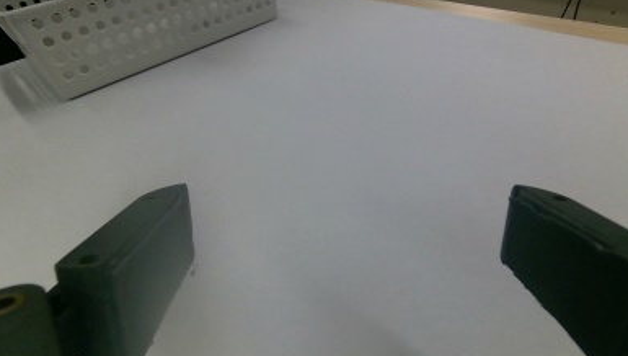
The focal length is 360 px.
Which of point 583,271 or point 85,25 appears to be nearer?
point 583,271

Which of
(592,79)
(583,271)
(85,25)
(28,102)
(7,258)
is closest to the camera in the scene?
(583,271)

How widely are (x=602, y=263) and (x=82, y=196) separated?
26.5 cm

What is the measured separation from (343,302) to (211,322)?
0.197ft

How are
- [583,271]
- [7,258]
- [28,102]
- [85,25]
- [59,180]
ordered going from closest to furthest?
[583,271] → [7,258] → [59,180] → [85,25] → [28,102]

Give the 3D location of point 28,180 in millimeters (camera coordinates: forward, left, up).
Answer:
(252, 204, -2)

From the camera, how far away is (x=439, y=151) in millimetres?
230

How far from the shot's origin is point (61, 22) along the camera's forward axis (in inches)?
11.94

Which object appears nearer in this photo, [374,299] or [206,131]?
[374,299]

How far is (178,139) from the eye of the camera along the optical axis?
0.270 metres

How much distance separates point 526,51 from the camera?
31.9 centimetres

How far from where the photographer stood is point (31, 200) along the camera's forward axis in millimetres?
235

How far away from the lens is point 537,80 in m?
0.282

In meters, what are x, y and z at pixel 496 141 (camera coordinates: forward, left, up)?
(0.231, -0.120, 0.024)

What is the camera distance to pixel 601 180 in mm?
197

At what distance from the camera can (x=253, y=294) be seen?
0.549 feet

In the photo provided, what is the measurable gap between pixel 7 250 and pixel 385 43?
34.8cm

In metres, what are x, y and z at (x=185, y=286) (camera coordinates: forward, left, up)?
(0.174, 0.063, -0.053)

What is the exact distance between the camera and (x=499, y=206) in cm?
19.1

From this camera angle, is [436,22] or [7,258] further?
[436,22]

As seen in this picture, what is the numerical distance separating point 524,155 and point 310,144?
13.7 centimetres

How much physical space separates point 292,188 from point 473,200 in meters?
0.104

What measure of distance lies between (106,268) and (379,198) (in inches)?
6.33
